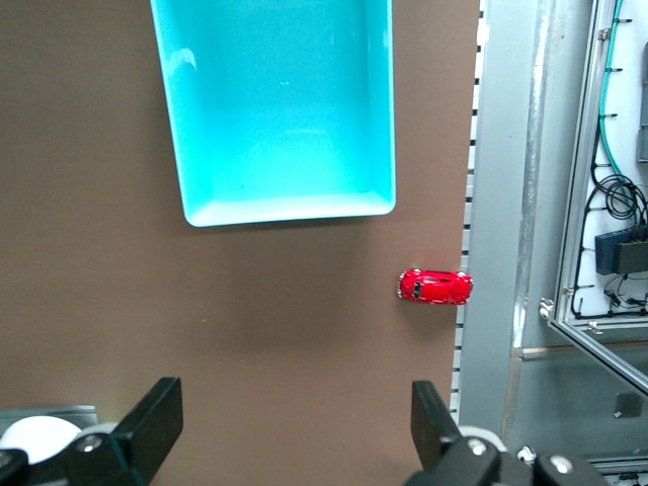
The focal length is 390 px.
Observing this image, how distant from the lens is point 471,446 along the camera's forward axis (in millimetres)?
104

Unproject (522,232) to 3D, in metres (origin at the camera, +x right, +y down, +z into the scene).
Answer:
(0.692, -0.045, 1.374)

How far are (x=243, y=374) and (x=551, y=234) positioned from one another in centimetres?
122.2

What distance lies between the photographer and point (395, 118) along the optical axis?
526 millimetres

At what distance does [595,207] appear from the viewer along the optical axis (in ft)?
4.12

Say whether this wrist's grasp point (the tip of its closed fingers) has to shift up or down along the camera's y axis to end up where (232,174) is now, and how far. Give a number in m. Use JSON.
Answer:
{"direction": "up", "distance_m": 0.156}

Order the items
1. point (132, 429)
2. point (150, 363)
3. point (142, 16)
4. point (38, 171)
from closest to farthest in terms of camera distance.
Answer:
point (132, 429)
point (142, 16)
point (38, 171)
point (150, 363)

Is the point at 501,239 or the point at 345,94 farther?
the point at 501,239

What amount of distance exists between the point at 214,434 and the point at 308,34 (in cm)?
62.6

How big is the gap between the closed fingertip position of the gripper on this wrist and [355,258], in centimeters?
41.8

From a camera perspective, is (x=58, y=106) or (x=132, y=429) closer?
(x=132, y=429)

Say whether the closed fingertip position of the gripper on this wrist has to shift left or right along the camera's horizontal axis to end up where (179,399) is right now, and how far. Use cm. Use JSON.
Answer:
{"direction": "left", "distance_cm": 4.6}

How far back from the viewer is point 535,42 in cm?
121.0

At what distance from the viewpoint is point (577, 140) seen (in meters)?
1.22

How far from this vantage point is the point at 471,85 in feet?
1.70

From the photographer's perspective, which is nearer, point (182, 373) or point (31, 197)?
point (31, 197)

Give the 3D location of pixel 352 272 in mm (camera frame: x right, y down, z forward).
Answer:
(39, 41, 583)

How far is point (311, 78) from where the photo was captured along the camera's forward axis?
0.51 m

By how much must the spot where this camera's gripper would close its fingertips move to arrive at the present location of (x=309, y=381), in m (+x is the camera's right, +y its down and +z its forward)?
(-0.017, 0.160, 0.467)

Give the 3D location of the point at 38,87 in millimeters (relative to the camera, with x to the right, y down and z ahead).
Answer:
(-366, -201, 493)

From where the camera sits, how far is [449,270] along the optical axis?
1.932 ft

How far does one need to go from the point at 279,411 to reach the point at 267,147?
423mm

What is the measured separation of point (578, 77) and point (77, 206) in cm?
143.2

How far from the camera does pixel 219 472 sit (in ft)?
2.21

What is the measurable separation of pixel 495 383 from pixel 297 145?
141.1 cm

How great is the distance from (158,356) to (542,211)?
1.29m

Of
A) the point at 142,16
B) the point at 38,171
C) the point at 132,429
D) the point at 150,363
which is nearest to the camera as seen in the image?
the point at 132,429
